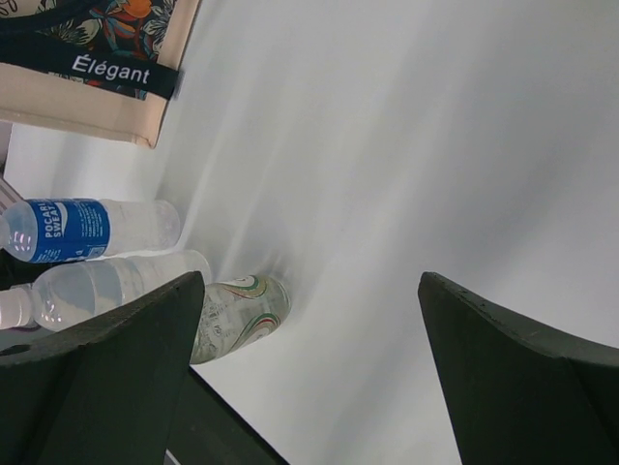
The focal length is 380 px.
Operator: Range to the spot at pixel <246, 286>?
Robot: The spot at pixel <246, 286> sits about 353 mm away.
Operator: Straight-line distance, the spot at pixel <75, 402> to the spot at pixel <307, 89>?
Robot: It's about 354 mm.
Operator: Quick one: depth of the spot at pixel <472, 417>?
Robot: I'd estimate 101 mm.
